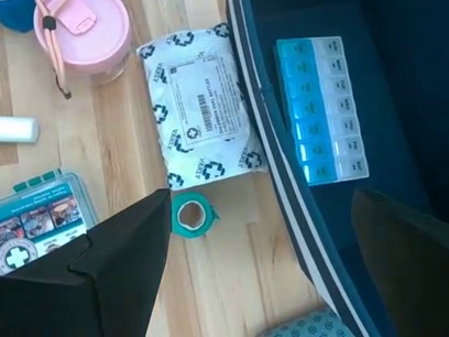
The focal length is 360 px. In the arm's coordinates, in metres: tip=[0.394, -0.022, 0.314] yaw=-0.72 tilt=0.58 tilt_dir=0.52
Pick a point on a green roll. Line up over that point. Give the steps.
Green roll: at (192, 215)
Spot straight below the gripper: (185, 205)
Gap right in the picture ≈ 0.008 m
Gap up in the picture ≈ -0.010 m
Picture right, in the arm's axes = (cos(yaw), sin(yaw)) = (cos(-0.72), sin(-0.72)) = (0.752, -0.659)
Picture up, in the arm's axes = (-sin(yaw), cos(yaw)) = (0.659, 0.752)
Move = gap right × picture right + gap up × picture up = 0.008 × (0.752, -0.659) + (-0.010) × (0.659, 0.752) = (-0.001, -0.013) m
New position = tip + move = (0.394, -0.022) + (-0.001, -0.013) = (0.393, -0.035) m
Distance to move = √((-0.001)² + (-0.013)²) = 0.013 m
Lined up already (within 0.02 m)? 0.013 < 0.02, so yes
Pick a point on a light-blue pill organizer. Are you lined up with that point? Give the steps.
Light-blue pill organizer: at (322, 107)
Spot straight below the gripper: (185, 205)
Gap right in the picture ≈ 0.168 m
Gap up in the picture ≈ 0.121 m
Picture right, in the arm's axes = (cos(yaw), sin(yaw)) = (cos(-0.72), sin(-0.72)) = (0.752, -0.659)
Picture up, in the arm's axes = (-sin(yaw), cos(yaw)) = (0.659, 0.752)
Move = gap right × picture right + gap up × picture up = 0.168 × (0.752, -0.659) + 0.121 × (0.659, 0.752) = (0.206, -0.020) m
New position = tip + move = (0.394, -0.022) + (0.206, -0.020) = (0.600, -0.042) m
Distance to move = √(0.206² + (-0.020)²) = 0.207 m
Lined up (within 0.02 m)? 0.207 ≥ 0.02, so no
